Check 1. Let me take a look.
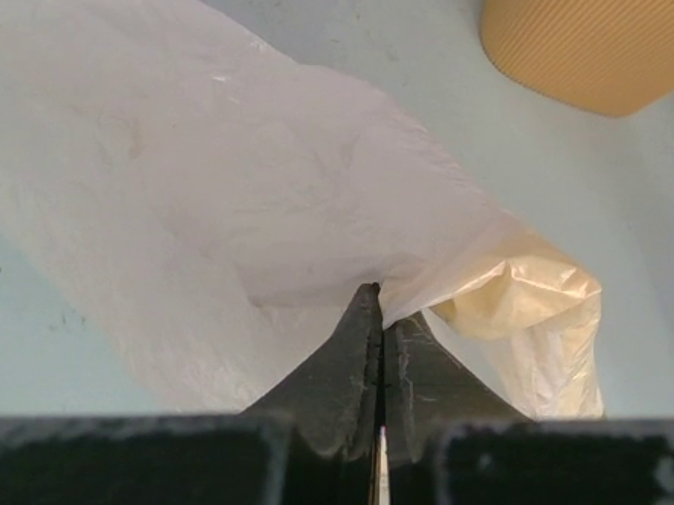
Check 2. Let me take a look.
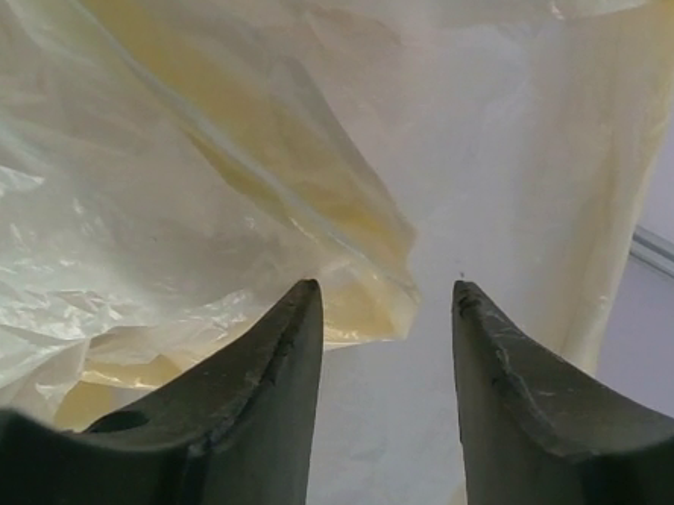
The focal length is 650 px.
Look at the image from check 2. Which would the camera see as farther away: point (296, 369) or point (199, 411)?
Point (296, 369), I'd say.

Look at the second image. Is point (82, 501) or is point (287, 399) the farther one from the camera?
My answer is point (287, 399).

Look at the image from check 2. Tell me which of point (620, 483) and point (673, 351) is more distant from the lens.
Point (673, 351), by depth.

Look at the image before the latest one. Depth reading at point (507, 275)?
Somewhere near 0.117 metres.

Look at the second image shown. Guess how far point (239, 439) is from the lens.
The depth is 0.074 metres.

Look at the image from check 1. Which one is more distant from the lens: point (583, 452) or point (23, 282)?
Point (23, 282) is more distant.

